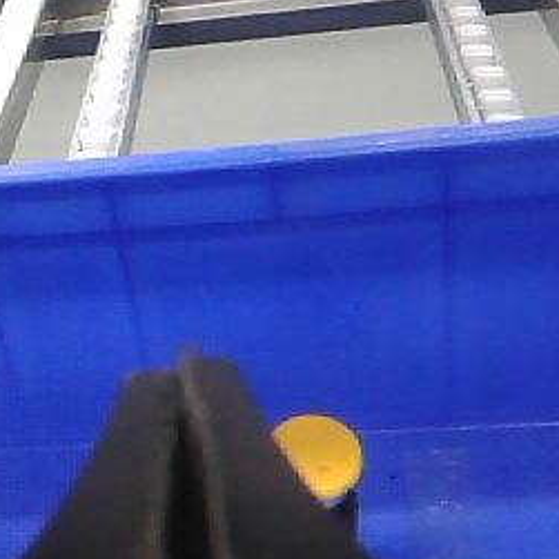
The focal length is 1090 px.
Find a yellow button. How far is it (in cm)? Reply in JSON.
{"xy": [324, 446], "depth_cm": 41.4}
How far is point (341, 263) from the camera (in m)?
0.462
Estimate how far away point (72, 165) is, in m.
0.457
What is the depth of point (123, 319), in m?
0.488
